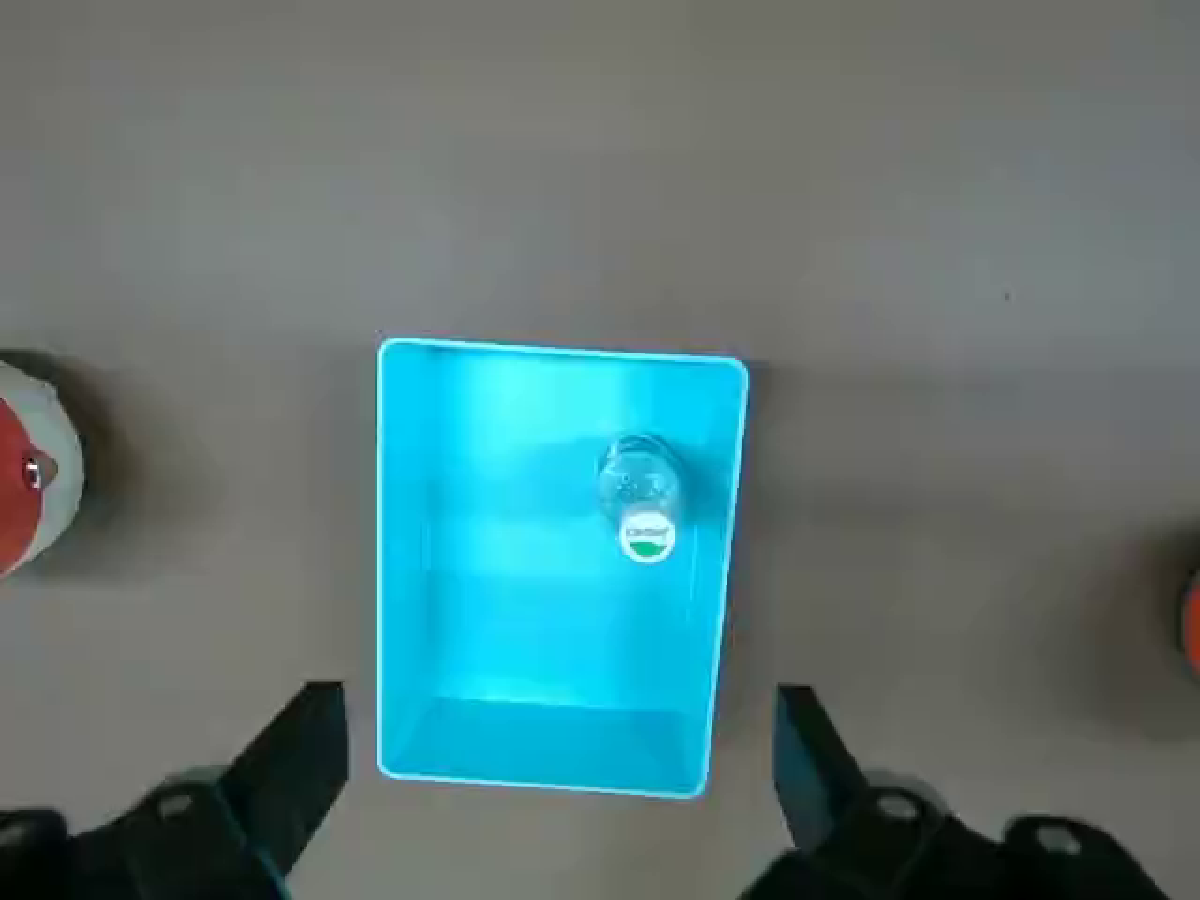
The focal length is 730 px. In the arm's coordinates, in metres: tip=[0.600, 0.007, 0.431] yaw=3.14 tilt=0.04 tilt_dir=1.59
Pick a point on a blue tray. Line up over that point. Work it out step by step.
Blue tray: at (422, 561)
Where the gripper would land: (601, 435)
Gap right in the picture ~ -0.143 m
Gap up in the picture ~ -0.099 m
Picture right, in the arm's axes = (cos(yaw), sin(yaw)) = (cos(3.14), sin(3.14)) = (-1.000, 0.002)
Picture up, in the arm's axes = (-sin(yaw), cos(yaw)) = (-0.002, -1.000)
Move = gap right * picture right + gap up * picture up = -0.143 * (-1.000, 0.002) + (-0.099) * (-0.002, -1.000) = (0.143, 0.099) m
Goal = tip + move = (0.600, 0.007) + (0.143, 0.099) = (0.743, 0.106) m
Length of the move = sqrt(0.143**2 + 0.099**2) = 0.174 m
Already lined up (within 0.02 m)? 0.174 >= 0.02, so no
